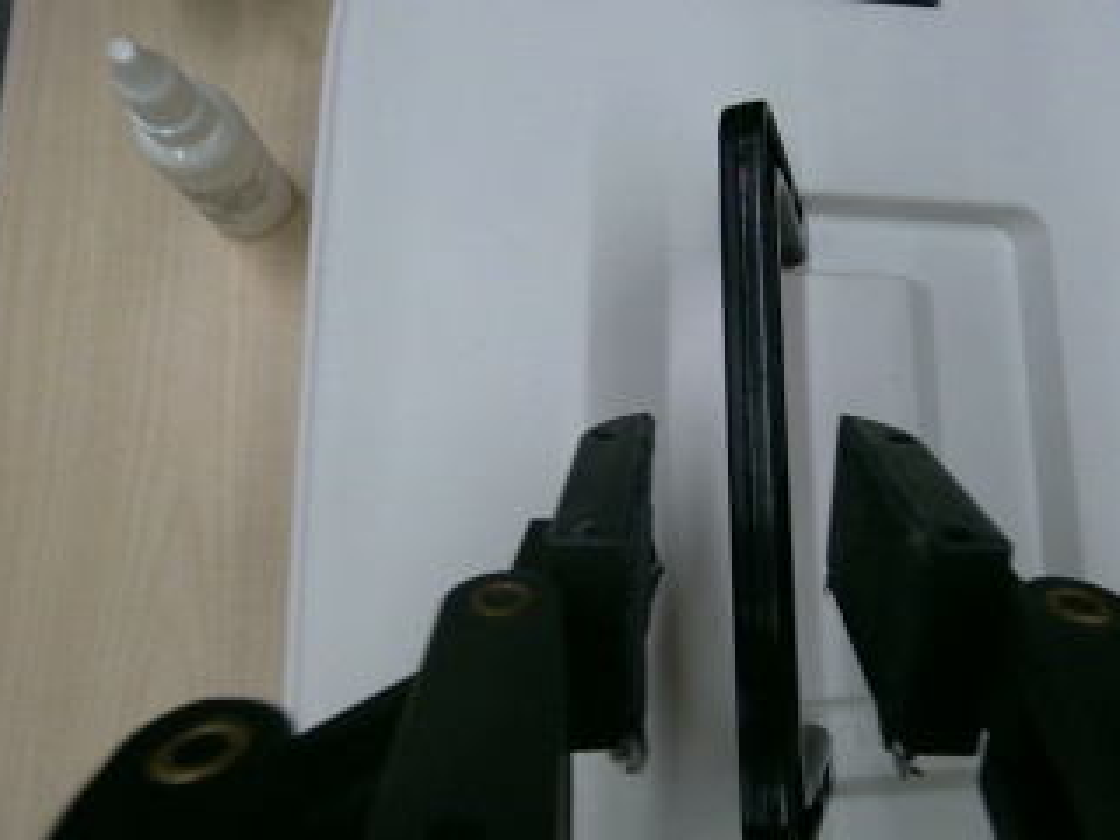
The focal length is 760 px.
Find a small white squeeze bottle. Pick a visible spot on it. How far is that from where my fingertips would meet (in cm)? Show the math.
Where the fingertips would meet: pixel (727, 464), depth ≈ 11.2 cm
Small white squeeze bottle: pixel (201, 148), depth ≈ 22.5 cm
Forward = object depth − fingertip depth = 22.5 − 11.2 = 11.3 cm
Right of the fingertips ≈ -14.8 cm
Down from the fingertips ≈ -8.7 cm
Straight-line distance = √(forward² + right² + down²) = √(11.3² + (-14.8)² + (-8.7)²) = 20.6 cm
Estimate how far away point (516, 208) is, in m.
0.129
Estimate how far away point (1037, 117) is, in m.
0.149
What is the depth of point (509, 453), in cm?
11.8
